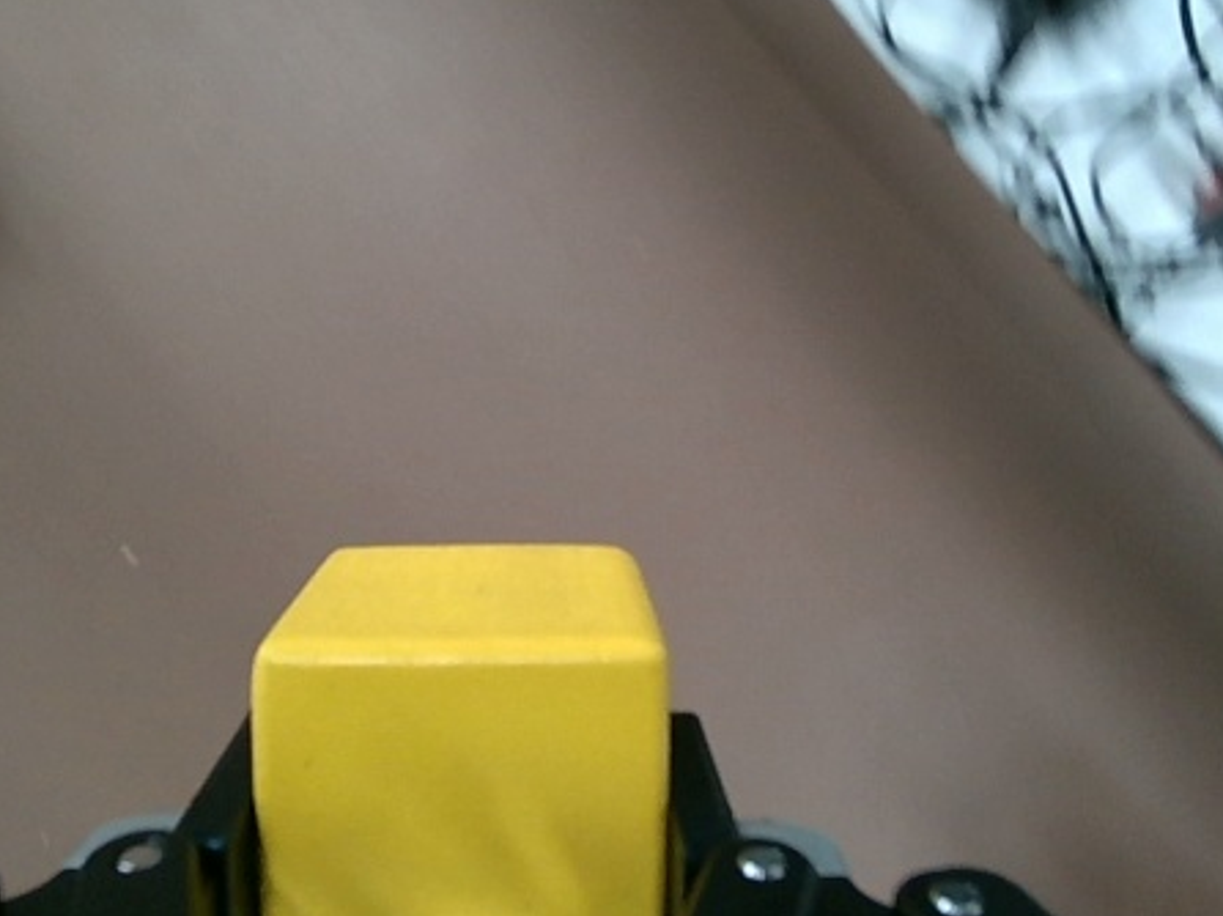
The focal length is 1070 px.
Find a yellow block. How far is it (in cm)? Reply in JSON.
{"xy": [456, 700], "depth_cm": 13.1}
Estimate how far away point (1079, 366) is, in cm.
56.0
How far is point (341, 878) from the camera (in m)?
0.13
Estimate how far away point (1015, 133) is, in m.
0.52
